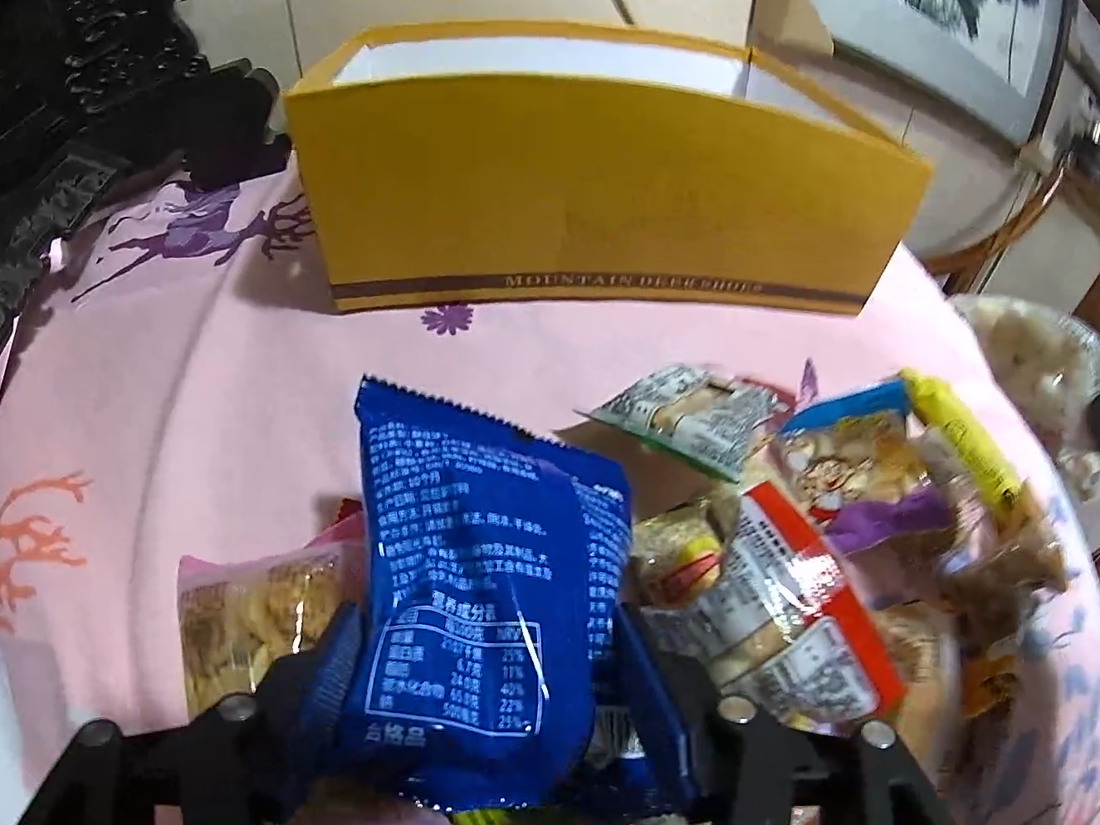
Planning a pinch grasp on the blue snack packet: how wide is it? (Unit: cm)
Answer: 5.7
